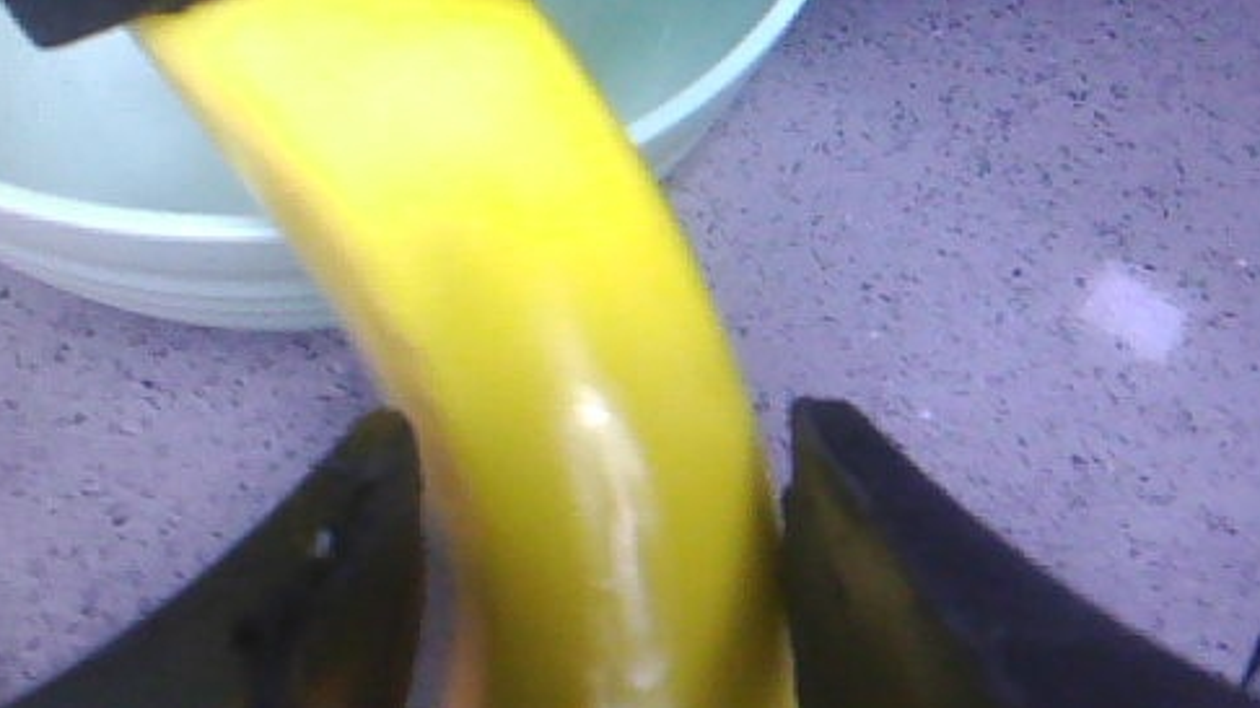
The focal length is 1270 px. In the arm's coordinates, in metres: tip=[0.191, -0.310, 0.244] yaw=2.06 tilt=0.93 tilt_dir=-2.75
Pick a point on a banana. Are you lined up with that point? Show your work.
Banana: at (421, 130)
Going straight down, the gripper lands at: (593, 558)
Gap right in the image ≈ -0.019 m
Gap up in the image ≈ 0.034 m
Image right, in the arm's axes = (cos(yaw), sin(yaw)) = (cos(2.06), sin(2.06)) = (-0.470, 0.883)
Image up, in the arm's axes = (-sin(yaw), cos(yaw)) = (-0.883, -0.470)
Move = gap right × image right + gap up × image up = -0.019 × (-0.470, 0.883) + 0.034 × (-0.883, -0.470) = (-0.021, -0.033) m
New position = tip + move = (0.191, -0.310) + (-0.021, -0.033) = (0.170, -0.343) m
Length of the move = √((-0.021)² + (-0.033)²) = 0.039 m
Lined up (within 0.02 m)? 0.039 ≥ 0.02, so no
